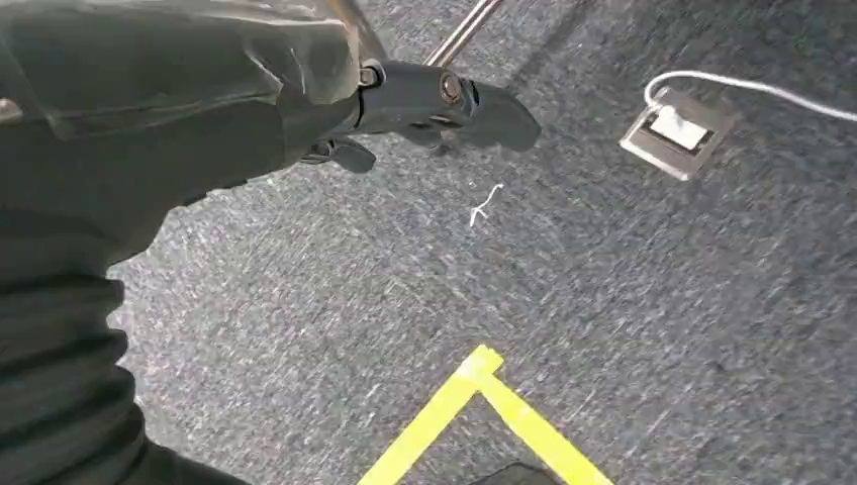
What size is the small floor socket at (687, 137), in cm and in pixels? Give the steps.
True span ≈ 5.8 cm
Opposite edges: (642, 112), (712, 152)
Span in the image = √((712 − 642)² + (152 − 112)²) = 81 px
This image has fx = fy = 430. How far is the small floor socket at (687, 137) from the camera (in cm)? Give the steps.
Distance = focal length × true span ÷ span in the image = 430 × 5.8 ÷ 81 = 30.8 cm
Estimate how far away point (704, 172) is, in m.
0.318
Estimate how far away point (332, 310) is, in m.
0.391
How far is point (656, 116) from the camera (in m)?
0.334
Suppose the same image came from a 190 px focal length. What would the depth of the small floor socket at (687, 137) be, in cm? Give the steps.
Distance = focal length × true span ÷ span in the image = 190 × 5.8 ÷ 81 = 13.6 cm
